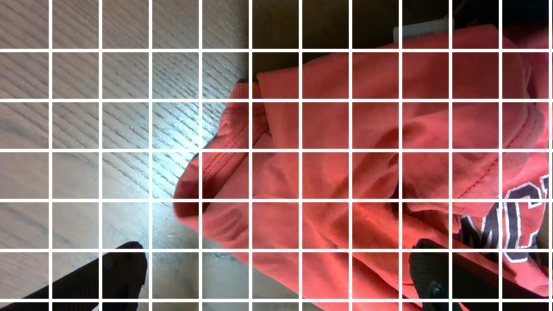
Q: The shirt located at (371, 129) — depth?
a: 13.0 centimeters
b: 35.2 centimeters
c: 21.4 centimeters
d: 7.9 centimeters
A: a: 13.0 centimeters
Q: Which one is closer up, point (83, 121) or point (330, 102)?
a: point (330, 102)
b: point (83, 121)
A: a: point (330, 102)
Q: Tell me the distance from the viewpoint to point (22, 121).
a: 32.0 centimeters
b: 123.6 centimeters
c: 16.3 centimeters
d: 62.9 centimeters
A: c: 16.3 centimeters
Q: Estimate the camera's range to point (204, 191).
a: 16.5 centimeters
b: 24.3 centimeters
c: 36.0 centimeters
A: a: 16.5 centimeters
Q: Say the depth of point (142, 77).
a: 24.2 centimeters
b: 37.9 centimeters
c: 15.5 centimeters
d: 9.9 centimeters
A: c: 15.5 centimeters
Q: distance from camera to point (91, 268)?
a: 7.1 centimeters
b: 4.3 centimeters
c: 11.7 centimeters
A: a: 7.1 centimeters
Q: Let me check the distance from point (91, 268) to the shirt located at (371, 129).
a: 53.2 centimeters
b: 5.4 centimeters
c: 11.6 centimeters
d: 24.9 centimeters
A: c: 11.6 centimeters
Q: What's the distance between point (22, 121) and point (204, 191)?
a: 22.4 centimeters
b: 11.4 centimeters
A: b: 11.4 centimeters
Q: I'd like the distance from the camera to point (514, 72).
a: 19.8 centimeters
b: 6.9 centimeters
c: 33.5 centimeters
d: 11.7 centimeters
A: d: 11.7 centimeters
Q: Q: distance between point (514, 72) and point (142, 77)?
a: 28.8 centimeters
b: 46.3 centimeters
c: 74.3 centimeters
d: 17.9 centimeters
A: d: 17.9 centimeters
